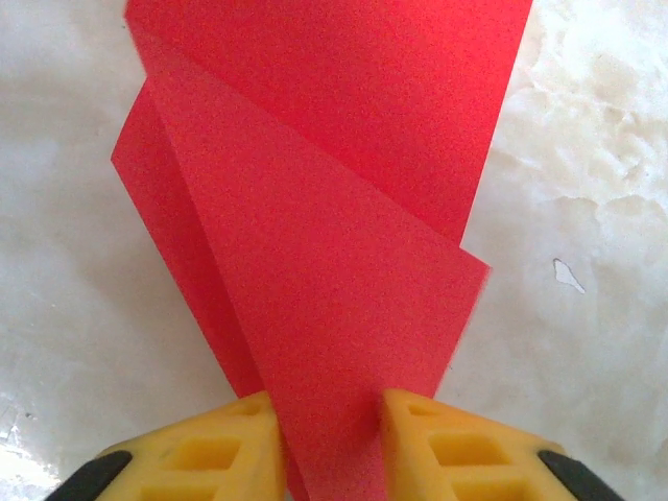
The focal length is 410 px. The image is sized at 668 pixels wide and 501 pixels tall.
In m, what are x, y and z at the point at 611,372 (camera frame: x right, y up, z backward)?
(0.098, -0.041, -0.143)

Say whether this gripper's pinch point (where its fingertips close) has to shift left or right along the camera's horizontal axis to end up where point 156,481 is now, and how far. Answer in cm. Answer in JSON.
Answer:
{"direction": "left", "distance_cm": 2.6}

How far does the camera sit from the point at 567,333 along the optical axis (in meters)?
0.139

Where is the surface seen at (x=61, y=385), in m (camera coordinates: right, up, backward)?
(-0.063, -0.030, -0.094)

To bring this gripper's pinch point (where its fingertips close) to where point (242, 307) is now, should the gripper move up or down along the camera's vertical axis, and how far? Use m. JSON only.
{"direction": "up", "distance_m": 0.024}

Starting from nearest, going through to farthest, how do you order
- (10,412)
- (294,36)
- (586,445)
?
1. (10,412)
2. (294,36)
3. (586,445)

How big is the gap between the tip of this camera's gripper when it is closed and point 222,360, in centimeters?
3.2

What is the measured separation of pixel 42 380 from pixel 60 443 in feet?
0.049

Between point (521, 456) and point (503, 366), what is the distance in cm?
7.2

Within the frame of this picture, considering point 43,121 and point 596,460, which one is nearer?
point 43,121

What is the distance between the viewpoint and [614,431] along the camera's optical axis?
0.463 ft

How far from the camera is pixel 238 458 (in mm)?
63

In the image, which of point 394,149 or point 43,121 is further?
point 394,149

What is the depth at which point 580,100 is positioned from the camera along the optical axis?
0.151m

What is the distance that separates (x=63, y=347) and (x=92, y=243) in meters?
0.025

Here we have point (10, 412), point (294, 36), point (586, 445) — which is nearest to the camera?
point (10, 412)

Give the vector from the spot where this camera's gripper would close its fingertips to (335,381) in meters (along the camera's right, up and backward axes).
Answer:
(0.000, 0.006, -0.001)

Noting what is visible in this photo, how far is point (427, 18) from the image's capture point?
128 millimetres

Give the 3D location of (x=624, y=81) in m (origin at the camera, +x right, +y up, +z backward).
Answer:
(0.114, 0.068, -0.159)

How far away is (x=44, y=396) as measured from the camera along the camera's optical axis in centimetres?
9.2

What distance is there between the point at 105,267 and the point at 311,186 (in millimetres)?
54

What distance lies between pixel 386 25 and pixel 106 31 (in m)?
0.077

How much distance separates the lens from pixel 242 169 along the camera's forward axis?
94mm

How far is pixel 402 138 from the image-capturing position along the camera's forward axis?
122 millimetres

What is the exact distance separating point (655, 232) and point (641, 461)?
8.4cm

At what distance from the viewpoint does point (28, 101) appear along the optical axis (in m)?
0.097

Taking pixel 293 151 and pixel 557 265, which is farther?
pixel 557 265
